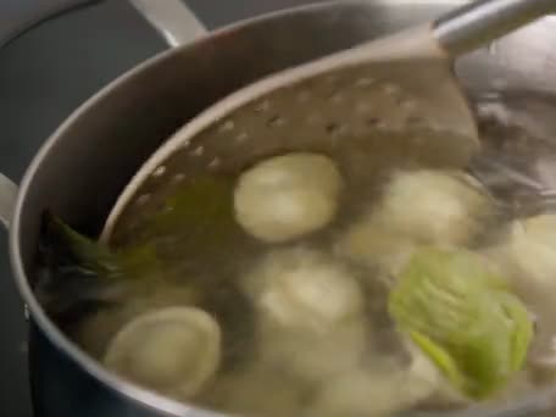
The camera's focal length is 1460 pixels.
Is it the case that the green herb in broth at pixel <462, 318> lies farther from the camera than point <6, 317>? no
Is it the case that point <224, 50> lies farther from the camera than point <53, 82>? no
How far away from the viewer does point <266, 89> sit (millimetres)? 512 millimeters
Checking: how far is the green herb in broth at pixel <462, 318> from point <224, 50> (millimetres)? 148 millimeters
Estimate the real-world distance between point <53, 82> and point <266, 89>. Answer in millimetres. 166 millimeters
